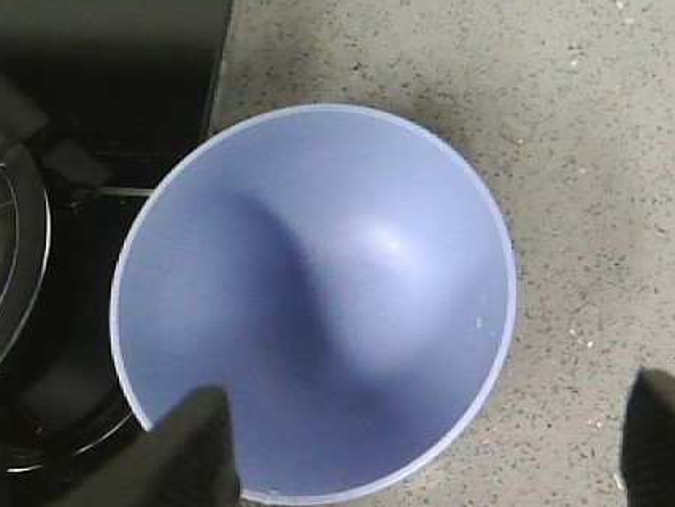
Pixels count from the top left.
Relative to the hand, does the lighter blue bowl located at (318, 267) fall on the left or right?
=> left
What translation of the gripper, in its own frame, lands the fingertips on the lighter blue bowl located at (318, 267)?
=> left 48 millimeters, then down 70 millimeters, then forward 221 millimeters
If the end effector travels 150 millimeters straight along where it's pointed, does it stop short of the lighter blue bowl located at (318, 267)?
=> yes
